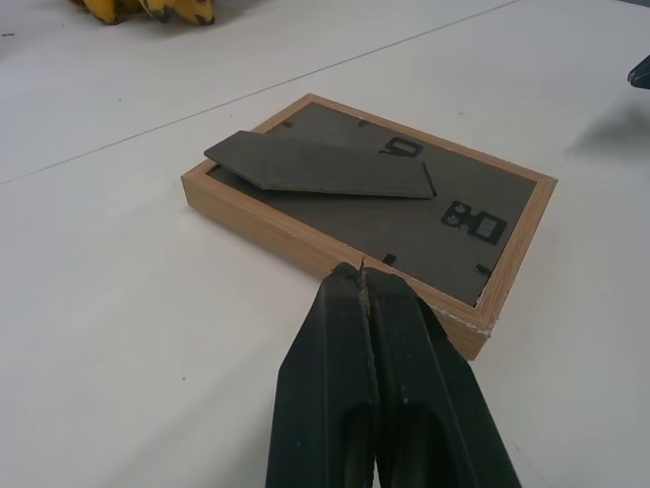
The camera is separated from point (398, 172) by 19.3 centimetres.
The camera is separated from point (187, 469) by 12.6 centimetres.
The camera is separated from point (179, 235) by 19.8 centimetres.
The camera is separated from point (218, 204) by 18.4 centimetres.
The camera is separated from point (173, 406) by 14.1 centimetres.
The camera is separated from point (327, 203) by 17.2 centimetres.
